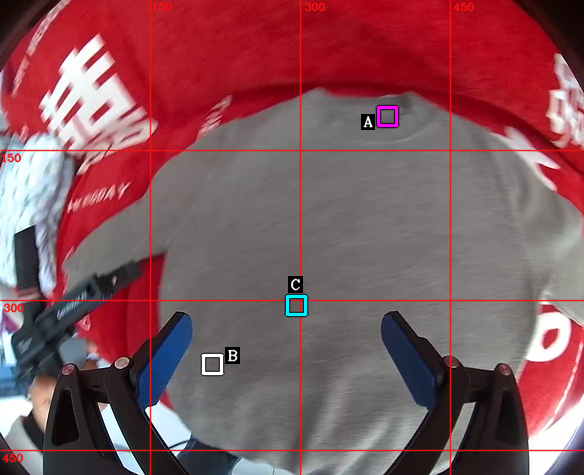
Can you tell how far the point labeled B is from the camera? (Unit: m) 0.200 m
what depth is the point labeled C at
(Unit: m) 0.191 m
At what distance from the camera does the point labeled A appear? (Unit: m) 0.219 m
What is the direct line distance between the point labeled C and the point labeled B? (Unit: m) 0.114 m
